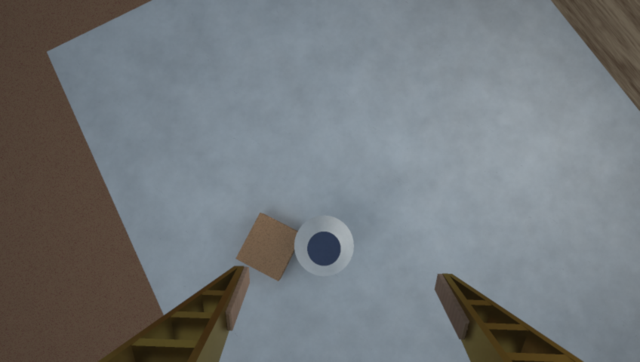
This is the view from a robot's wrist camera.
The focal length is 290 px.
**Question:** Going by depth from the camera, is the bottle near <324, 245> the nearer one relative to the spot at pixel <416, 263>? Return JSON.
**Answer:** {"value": true}

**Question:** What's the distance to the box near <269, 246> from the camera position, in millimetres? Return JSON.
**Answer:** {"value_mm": 414}

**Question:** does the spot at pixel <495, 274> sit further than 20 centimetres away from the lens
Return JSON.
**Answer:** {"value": true}

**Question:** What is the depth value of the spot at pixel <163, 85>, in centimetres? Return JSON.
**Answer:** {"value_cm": 49}

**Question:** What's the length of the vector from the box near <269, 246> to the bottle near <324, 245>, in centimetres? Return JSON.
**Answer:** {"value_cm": 17}

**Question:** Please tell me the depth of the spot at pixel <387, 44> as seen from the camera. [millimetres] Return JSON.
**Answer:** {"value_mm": 493}

